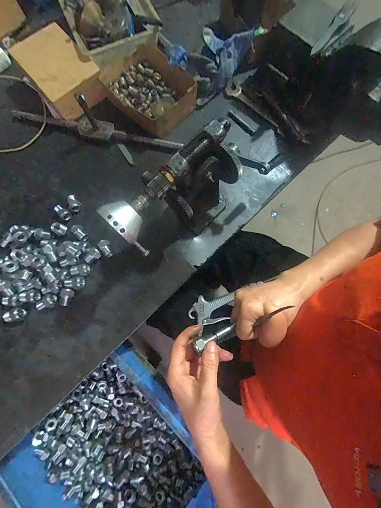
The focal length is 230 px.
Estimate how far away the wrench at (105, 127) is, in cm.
44.4
